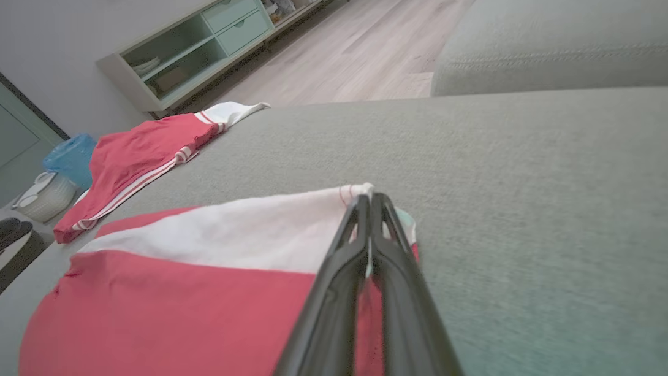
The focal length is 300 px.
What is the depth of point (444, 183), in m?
0.206
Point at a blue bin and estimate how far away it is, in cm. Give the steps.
Pixel: (69, 157)
Edges: (64, 177), (87, 134)
Size in the image = √((87 − 64)² + (177 − 134)²) = 49 px
Actual size ≈ 25.0 cm
Depth = focal length × actual size ÷ size in the image = 300 × 25.0 ÷ 49 = 153.1 cm
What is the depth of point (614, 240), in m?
0.139
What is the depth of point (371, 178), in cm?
23.7
